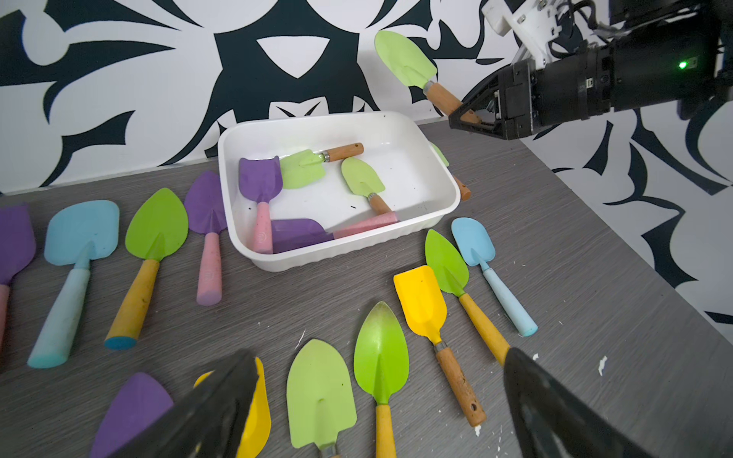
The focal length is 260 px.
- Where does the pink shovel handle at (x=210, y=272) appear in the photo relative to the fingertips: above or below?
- above
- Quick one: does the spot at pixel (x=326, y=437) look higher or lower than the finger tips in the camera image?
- lower
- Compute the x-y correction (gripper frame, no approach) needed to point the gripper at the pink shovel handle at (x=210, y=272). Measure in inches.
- left by 8.0in; down by 4.3in
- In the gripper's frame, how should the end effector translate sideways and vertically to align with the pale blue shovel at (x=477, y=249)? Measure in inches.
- right by 7.3in; down by 6.4in
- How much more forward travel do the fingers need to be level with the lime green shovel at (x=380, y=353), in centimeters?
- 16.0cm
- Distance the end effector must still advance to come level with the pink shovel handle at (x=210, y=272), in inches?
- 7.6in
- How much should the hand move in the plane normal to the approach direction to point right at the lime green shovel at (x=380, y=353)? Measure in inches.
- right by 0.3in; down by 8.1in
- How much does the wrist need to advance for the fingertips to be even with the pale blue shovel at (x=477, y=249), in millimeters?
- 325mm
